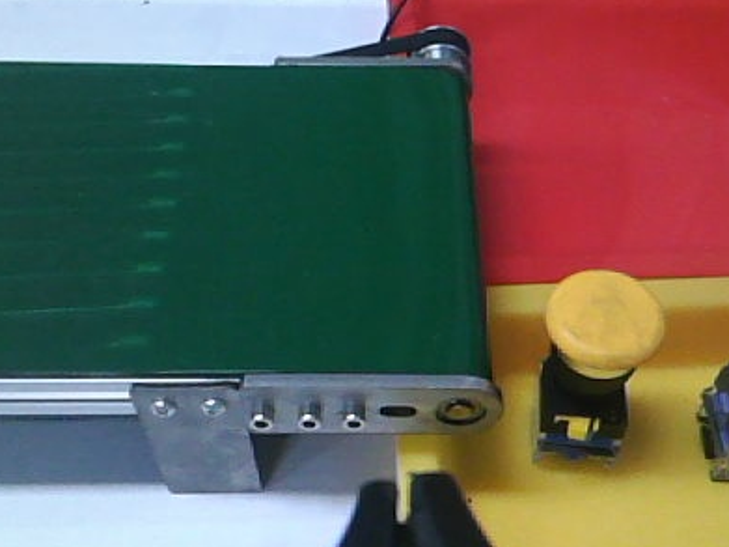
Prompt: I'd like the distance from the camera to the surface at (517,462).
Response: approx. 336 millimeters

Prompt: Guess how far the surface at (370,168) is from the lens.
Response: approx. 338 millimeters

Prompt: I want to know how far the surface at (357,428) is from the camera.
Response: approx. 289 millimeters

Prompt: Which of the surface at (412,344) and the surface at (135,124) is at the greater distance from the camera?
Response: the surface at (135,124)

